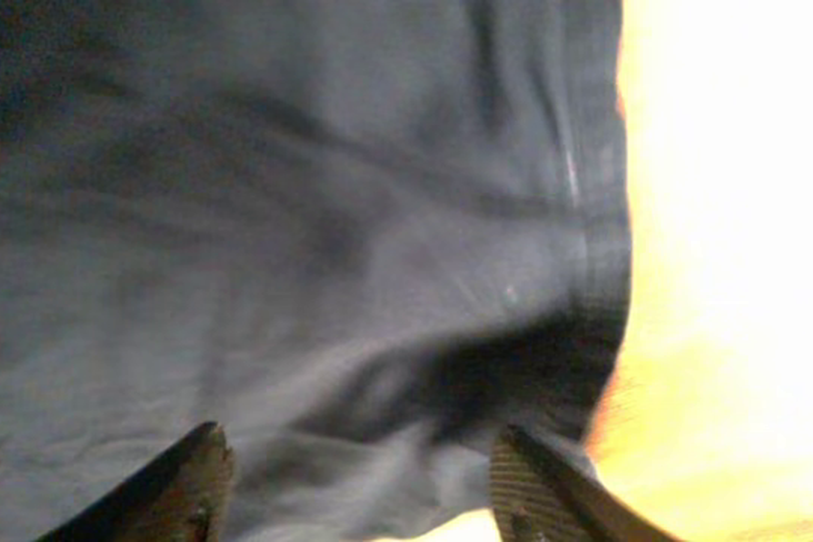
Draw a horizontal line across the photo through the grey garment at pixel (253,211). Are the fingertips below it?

yes

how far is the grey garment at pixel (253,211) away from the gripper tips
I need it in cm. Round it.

9

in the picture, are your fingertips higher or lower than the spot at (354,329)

lower

